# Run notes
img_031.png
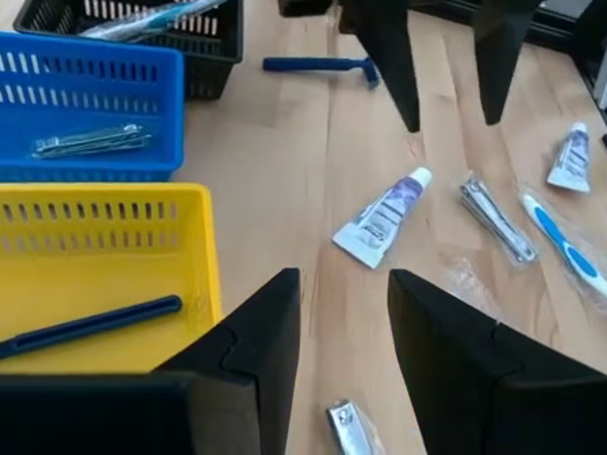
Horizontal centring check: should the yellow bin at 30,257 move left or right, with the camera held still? right
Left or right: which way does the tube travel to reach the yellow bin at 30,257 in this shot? left
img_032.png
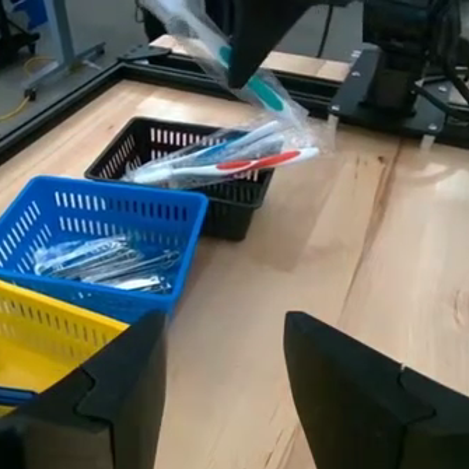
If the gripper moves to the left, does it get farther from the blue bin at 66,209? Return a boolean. false
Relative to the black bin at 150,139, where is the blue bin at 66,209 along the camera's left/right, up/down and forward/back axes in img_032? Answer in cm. 6.8 left, then 7.9 down, then 6.9 back
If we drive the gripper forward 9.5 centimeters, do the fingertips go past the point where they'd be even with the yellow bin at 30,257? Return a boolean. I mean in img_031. false
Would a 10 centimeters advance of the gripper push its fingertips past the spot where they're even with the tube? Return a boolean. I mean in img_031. false
